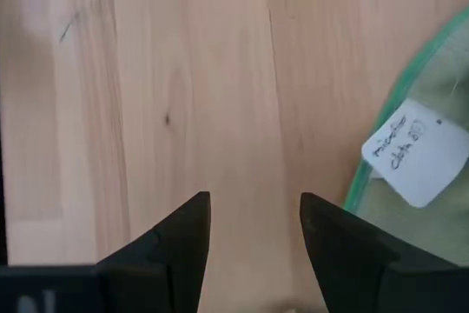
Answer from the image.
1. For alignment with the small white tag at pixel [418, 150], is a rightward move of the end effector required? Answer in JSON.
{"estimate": true}
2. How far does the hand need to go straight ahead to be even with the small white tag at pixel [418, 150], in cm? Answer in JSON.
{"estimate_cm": 2.4}
